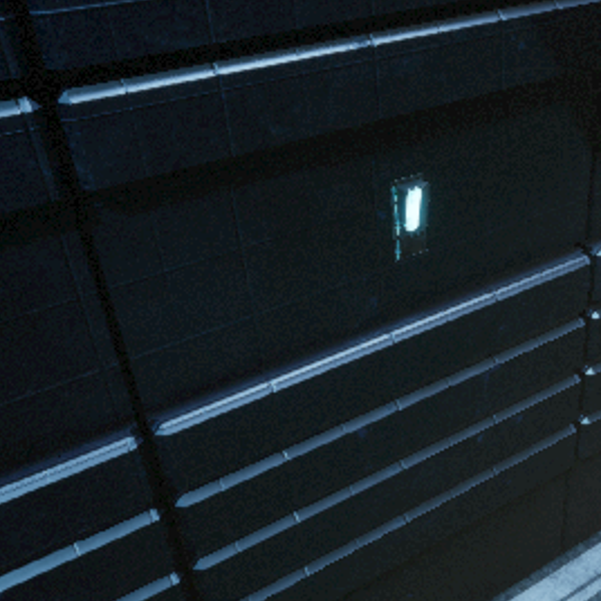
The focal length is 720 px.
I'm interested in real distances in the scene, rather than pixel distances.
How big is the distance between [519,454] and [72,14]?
26.0 feet

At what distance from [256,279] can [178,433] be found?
169 centimetres

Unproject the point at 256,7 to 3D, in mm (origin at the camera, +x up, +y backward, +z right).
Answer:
(2348, -5888, -320)

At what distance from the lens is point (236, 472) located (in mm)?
7761

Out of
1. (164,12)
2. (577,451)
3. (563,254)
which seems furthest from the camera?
(577,451)

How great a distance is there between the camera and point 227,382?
299 inches

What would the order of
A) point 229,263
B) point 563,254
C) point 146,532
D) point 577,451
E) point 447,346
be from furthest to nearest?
point 577,451
point 563,254
point 447,346
point 146,532
point 229,263

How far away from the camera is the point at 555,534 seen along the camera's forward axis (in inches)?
458

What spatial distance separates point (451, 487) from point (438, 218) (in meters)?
3.94

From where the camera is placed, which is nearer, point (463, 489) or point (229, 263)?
point (229, 263)

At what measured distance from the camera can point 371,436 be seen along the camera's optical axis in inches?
330

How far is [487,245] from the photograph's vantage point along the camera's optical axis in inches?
329

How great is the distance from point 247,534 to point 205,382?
2089 millimetres

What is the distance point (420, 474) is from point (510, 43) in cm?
524

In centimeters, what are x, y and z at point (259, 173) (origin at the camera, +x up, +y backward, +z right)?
(116, -669, -35)

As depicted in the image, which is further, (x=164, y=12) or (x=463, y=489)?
(x=463, y=489)

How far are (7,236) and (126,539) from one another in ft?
10.7

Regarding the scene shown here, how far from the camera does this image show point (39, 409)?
6.62m

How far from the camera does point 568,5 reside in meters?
7.29

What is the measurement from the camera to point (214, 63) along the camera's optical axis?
599 centimetres

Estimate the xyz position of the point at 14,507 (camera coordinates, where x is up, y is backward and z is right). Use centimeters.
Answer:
(-186, -665, -251)

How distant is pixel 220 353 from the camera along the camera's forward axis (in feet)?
23.8

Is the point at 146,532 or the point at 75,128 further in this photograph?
the point at 146,532
